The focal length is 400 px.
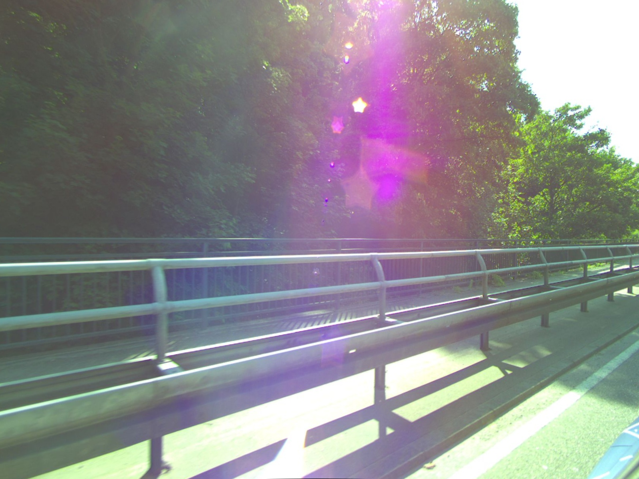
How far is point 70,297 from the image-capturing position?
6041 mm

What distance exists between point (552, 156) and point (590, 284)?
89.4ft

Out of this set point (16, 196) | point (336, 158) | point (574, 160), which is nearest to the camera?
point (16, 196)

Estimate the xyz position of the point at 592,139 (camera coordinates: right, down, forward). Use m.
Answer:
(20.55, -7.24, 29.87)

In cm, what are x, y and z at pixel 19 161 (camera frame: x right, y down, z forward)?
(-511, -128, 672)

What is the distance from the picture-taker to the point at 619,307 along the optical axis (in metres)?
7.74

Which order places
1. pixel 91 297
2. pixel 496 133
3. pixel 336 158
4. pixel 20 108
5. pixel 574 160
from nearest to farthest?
pixel 91 297
pixel 20 108
pixel 336 158
pixel 496 133
pixel 574 160

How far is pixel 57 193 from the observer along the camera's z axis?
7827 millimetres

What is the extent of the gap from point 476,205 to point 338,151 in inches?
301

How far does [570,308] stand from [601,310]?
498 mm

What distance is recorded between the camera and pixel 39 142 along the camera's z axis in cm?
676

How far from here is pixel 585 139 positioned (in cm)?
2959

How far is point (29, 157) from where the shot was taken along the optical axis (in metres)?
6.85

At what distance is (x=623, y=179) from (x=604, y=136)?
4.52m

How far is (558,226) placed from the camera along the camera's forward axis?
2581 centimetres

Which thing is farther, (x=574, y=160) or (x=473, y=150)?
(x=574, y=160)

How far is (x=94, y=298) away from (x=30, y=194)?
2196 millimetres

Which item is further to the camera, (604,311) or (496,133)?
(496,133)

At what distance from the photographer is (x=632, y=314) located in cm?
710

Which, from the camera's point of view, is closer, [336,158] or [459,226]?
[336,158]

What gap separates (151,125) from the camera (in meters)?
7.22

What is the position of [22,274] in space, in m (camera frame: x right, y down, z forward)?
(-4.92, 0.55, 6.55)

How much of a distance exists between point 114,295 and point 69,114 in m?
3.29
